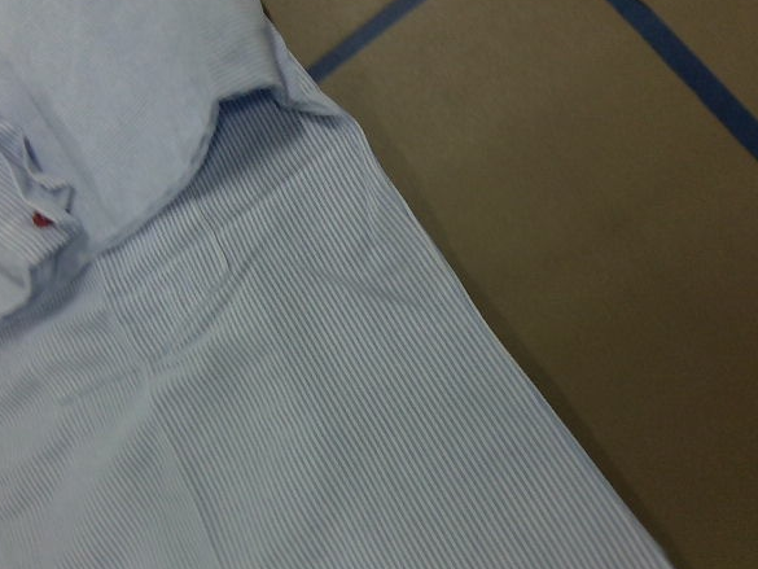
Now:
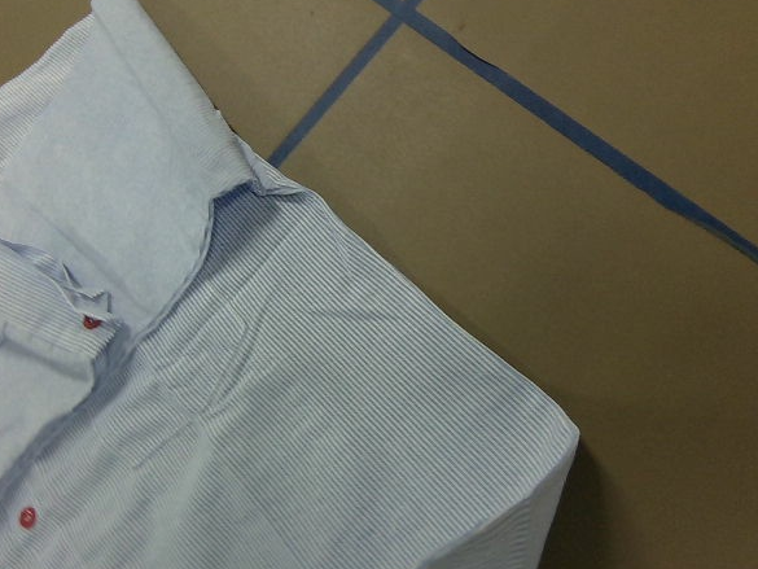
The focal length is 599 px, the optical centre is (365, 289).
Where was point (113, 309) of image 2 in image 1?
[73, 208]
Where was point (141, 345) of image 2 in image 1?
[98, 260]
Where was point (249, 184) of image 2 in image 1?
[272, 91]
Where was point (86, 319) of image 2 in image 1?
[36, 214]
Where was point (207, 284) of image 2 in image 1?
[193, 205]
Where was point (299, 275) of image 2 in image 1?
[308, 221]
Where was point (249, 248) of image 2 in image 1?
[253, 171]
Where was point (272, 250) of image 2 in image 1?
[281, 182]
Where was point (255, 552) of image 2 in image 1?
[180, 544]
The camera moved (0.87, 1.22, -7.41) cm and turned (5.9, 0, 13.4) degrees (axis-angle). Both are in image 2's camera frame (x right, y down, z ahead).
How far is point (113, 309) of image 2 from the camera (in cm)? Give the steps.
Match in image 1: (73, 208)
Lens distortion: small
Without the rotation = (73, 208) rotated by (-5.9, 0, -13.4) degrees = (70, 339)
Parallax in x = 70 − 113 = -43 px
Pixels from centre = 70 − 365 = -295 px
Depth = (focal length × move right − pixels from centre × move ahead) ÷ parallax = (599 × 0.87 − (-295) × (-7.41)) ÷ (-43) = (521.13 − 2185.95) ÷ (-43) = -1664.82 ÷ (-43) = 38.7 cm
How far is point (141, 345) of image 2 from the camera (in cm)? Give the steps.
Match in image 1: (98, 260)
Lens distortion: small
Without the rotation = (98, 260) rotated by (-5.9, 0, -13.4) degrees = (104, 384)
Parallax in y = 384 − 345 = 39 px
Pixels from centre = 384 − 289 = 95 px
Depth = (focal length × move down − pixels from centre × move ahead) ÷ parallax = (599 × 1.22 − 95 × (-7.41)) ÷ 39 = (730.78 − (-703.95)) ÷ 39 = 1434.73 ÷ 39 = 36.8 cm
